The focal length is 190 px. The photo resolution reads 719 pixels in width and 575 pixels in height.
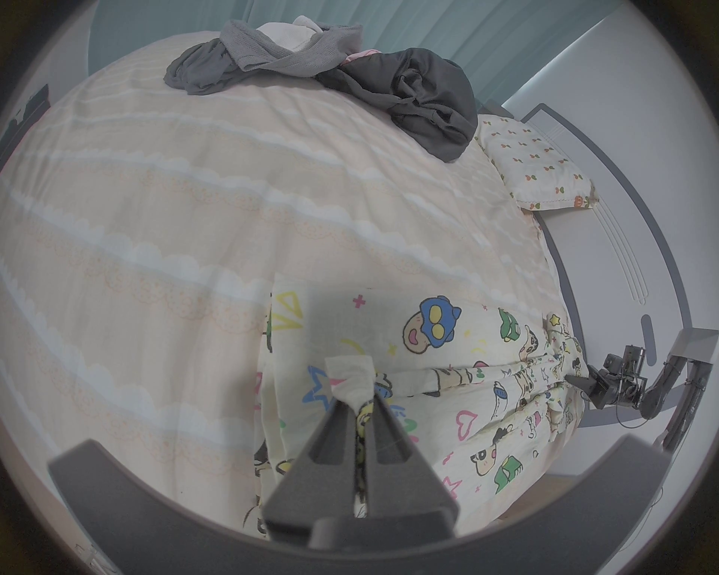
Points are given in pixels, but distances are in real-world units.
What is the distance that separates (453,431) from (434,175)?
315 millimetres

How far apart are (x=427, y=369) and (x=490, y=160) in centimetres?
88.5

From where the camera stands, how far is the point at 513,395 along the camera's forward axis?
0.130m

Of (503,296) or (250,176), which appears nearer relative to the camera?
(250,176)

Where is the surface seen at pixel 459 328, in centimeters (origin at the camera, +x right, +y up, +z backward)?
(7.9, -3.2, -14.0)

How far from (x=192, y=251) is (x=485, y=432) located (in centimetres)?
25.1

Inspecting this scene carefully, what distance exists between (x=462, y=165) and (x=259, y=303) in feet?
1.579

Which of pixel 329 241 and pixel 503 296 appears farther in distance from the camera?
pixel 503 296

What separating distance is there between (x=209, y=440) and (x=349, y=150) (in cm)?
27.4

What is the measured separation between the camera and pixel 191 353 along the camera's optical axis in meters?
0.078

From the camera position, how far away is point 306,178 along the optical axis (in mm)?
152

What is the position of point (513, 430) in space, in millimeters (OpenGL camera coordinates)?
(155, -143, -132)

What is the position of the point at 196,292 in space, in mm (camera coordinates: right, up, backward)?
(-91, -3, -89)

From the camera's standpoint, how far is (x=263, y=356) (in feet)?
0.308

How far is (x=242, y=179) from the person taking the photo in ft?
0.412

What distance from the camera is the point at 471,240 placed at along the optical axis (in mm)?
225

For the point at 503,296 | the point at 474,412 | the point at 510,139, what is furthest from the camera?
the point at 510,139

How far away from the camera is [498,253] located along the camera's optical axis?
0.251 metres

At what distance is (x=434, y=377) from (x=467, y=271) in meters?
0.139

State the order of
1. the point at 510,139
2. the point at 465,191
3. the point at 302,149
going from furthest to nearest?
the point at 510,139, the point at 465,191, the point at 302,149

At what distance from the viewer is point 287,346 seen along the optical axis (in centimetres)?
8.3

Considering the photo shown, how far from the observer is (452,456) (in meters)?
0.099

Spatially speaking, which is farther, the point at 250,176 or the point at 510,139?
the point at 510,139
